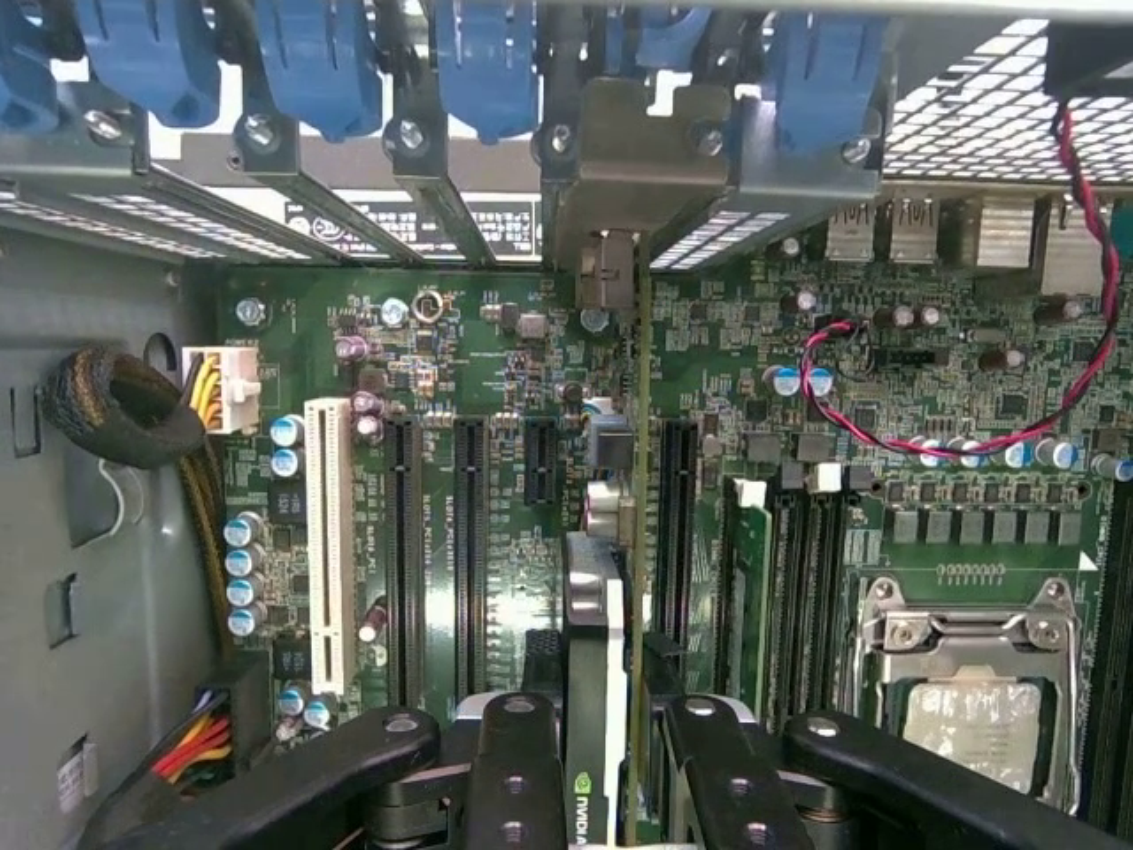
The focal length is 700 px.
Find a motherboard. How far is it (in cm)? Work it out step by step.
Location: (907, 592)
Edge pixels: (225, 473), (1109, 545)
Span in the image = √((1109 − 225)² + (545 − 473)²) = 887 px
Physical span ≈ 27.4 cm
Depth = focal length × physical span ÷ span in the image = 700 × 27.4 ÷ 887 = 21.6 cm
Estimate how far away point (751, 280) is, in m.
0.205
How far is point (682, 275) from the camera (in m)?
0.204
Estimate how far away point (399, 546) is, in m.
0.210
